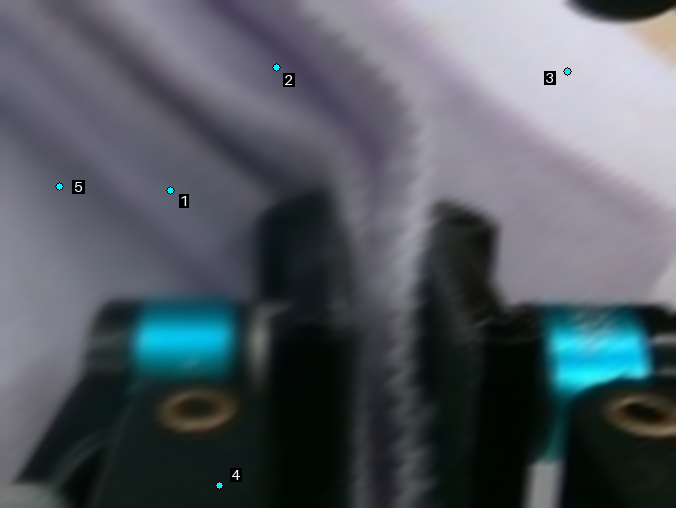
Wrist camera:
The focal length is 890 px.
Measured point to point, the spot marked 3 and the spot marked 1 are 17 cm apart.
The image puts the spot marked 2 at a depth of 14 cm.
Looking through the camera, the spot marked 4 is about 6 cm away.
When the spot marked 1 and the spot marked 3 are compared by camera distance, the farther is the spot marked 3.
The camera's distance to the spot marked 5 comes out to 15 cm.
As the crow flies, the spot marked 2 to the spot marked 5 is 4 cm.
